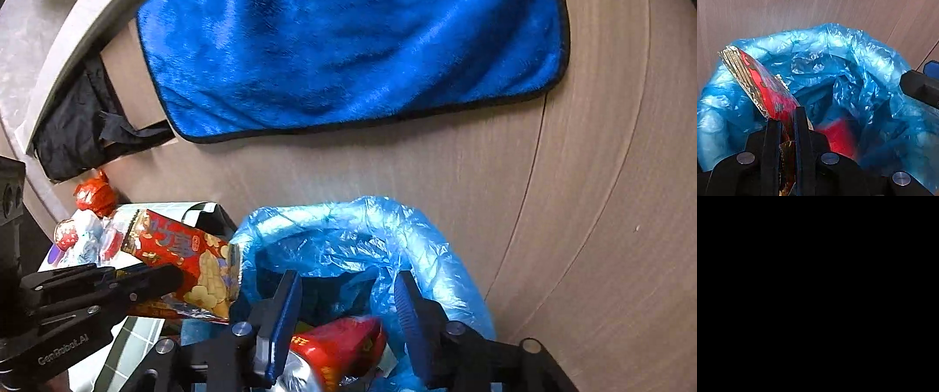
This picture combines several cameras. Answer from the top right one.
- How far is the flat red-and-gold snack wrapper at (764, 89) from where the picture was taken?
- 11.4 cm.
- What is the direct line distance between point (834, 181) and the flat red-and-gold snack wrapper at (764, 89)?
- 5.8 cm.
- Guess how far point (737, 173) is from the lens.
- 7.8 cm.
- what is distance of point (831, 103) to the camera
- 31.7 cm.
